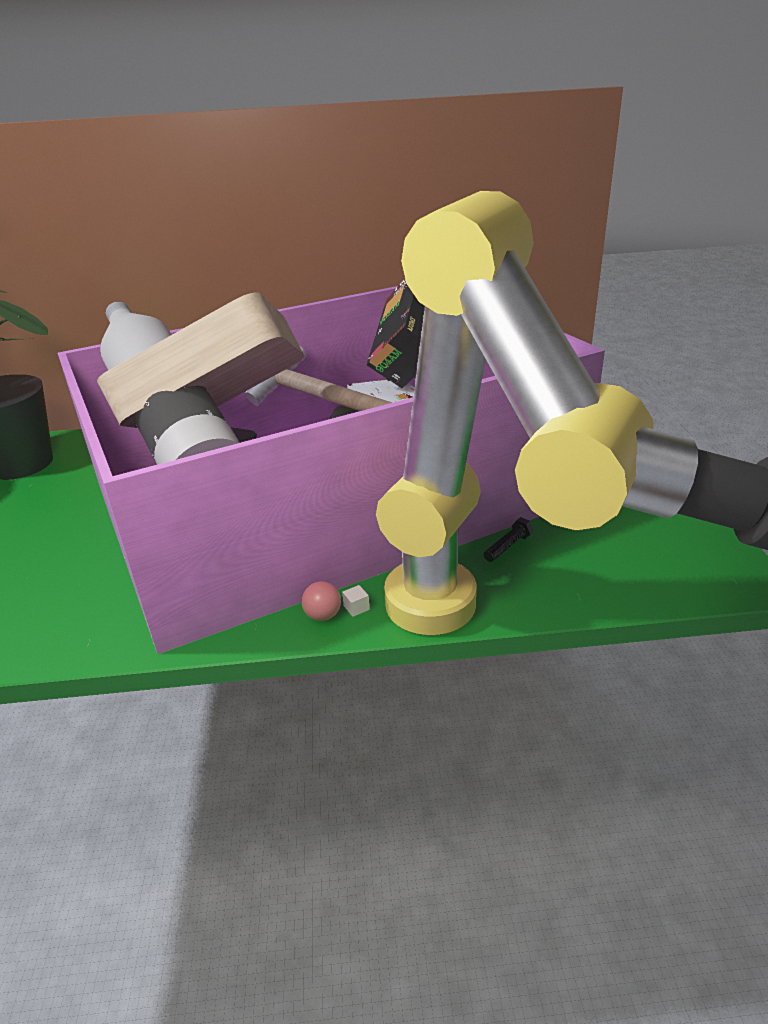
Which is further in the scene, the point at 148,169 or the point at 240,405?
the point at 148,169

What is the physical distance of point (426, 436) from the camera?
25.80 inches

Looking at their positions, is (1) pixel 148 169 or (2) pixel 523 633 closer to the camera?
(2) pixel 523 633

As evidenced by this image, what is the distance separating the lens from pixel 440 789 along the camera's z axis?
1562 millimetres

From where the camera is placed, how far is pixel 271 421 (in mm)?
1138

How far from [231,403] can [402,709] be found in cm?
98.2

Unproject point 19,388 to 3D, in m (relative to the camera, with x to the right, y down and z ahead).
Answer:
(-0.568, -0.193, 1.090)

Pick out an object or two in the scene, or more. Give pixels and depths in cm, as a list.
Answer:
- block (356, 600): 79.6 cm
- bin (207, 357): 74.9 cm

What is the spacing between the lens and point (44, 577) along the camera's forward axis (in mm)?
895

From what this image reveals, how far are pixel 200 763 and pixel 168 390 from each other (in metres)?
1.17

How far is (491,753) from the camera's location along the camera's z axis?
163.4 centimetres

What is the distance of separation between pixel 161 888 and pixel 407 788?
543 millimetres

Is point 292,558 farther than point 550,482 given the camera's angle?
Yes

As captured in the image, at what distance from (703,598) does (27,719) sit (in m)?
1.67

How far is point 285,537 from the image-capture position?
774 mm

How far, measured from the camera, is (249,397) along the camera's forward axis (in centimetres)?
102.7

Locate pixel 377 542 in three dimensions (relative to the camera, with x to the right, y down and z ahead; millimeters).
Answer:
(-8, 37, 841)

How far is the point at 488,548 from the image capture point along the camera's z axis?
2.861 ft
